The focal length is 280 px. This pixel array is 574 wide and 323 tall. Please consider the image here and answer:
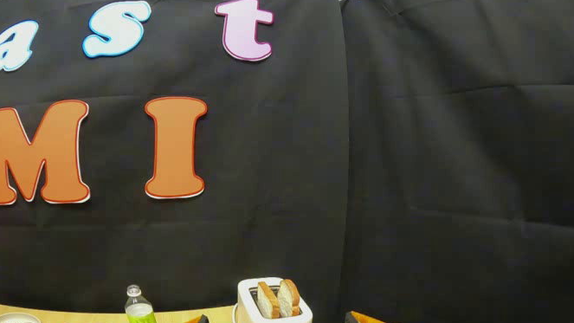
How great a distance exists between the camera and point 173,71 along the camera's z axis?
2.280ft

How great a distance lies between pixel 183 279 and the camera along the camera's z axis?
2.247 feet

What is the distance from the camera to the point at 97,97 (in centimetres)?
60.4

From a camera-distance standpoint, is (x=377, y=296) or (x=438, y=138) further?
(x=377, y=296)

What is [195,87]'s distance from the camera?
719mm

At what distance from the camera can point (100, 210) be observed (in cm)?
60.4

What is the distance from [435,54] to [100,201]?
3.402ft

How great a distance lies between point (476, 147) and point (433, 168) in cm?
13.9

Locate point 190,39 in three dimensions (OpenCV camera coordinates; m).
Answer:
(-0.273, -0.419, 0.715)

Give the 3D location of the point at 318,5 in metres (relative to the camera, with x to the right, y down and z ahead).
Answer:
(0.126, -0.684, 0.907)

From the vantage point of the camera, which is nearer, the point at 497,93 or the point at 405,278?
the point at 497,93

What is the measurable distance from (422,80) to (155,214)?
0.860 metres

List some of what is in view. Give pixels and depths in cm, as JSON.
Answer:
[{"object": "bottle", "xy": [140, 315], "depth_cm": 42.7}]

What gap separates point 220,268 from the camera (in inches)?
28.74

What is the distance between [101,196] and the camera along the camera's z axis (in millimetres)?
608

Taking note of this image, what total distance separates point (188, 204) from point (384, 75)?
746 millimetres

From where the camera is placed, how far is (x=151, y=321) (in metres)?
0.442

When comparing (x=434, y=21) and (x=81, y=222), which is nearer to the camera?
(x=81, y=222)
